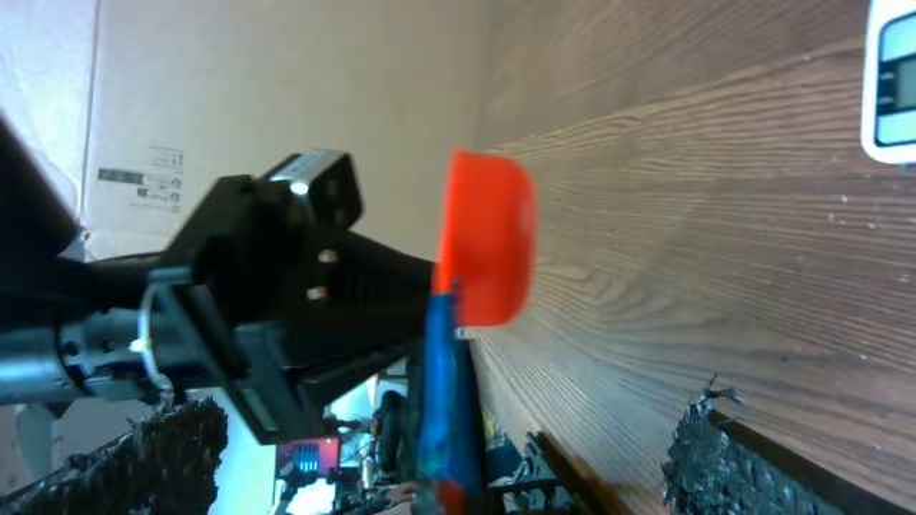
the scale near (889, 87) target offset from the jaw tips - 19.6 centimetres right / 5.3 centimetres up / 15.2 centimetres forward
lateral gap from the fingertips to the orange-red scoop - 1.2 centimetres right
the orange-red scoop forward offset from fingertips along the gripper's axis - 7.3 centimetres
